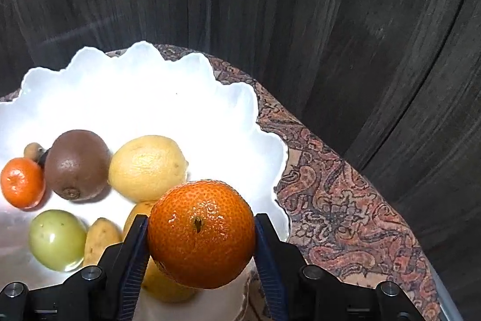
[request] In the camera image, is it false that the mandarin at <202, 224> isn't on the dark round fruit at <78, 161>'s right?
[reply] yes
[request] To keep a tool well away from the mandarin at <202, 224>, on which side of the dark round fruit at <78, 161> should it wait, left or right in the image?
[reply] left
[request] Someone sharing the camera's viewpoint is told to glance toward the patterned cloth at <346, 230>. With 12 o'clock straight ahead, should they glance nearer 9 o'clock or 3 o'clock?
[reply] 3 o'clock
